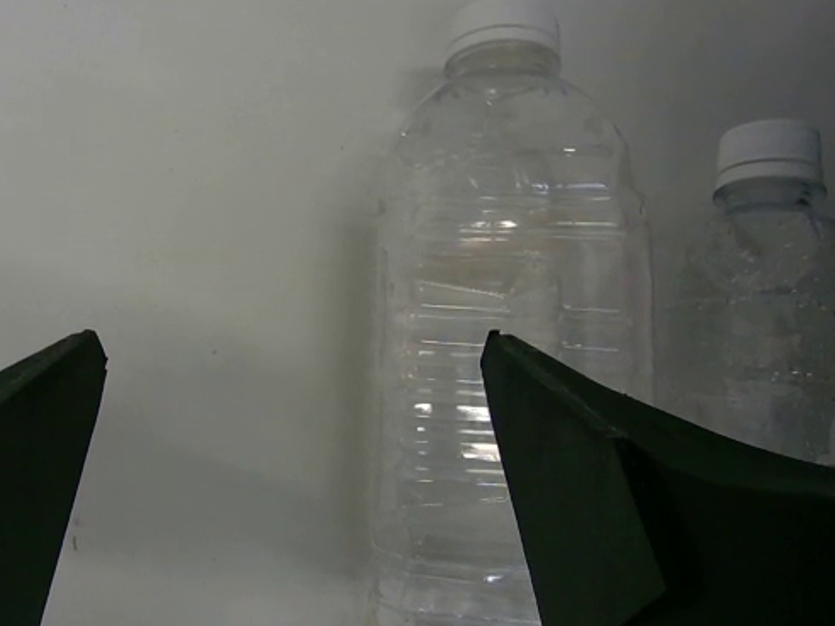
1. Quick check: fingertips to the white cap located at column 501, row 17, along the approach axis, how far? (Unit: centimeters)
~12.1 cm.
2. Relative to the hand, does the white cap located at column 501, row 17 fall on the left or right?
Right.
